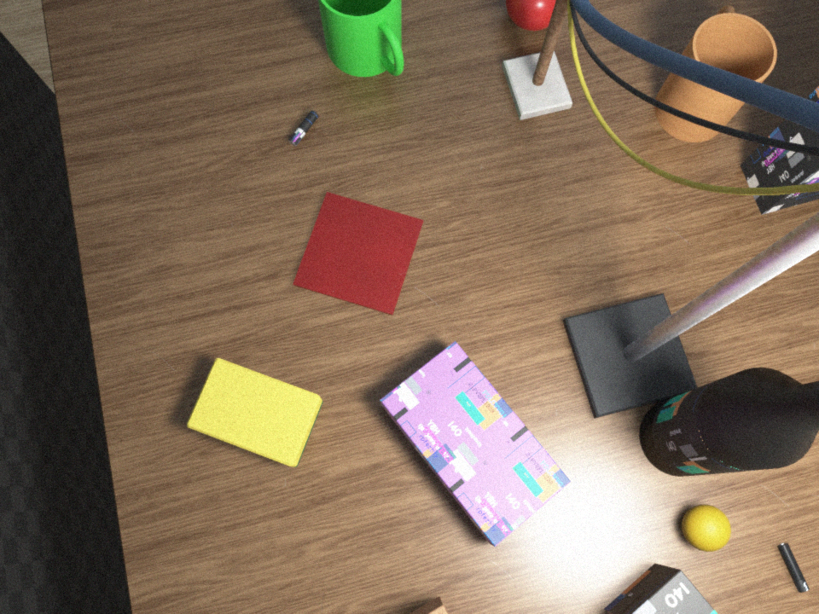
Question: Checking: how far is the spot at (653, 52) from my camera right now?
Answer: I'd estimate 52.6 cm.

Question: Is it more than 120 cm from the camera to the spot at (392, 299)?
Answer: No

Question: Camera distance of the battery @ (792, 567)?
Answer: It's 68.9 cm away.

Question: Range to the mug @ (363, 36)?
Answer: Roughly 75.9 cm.

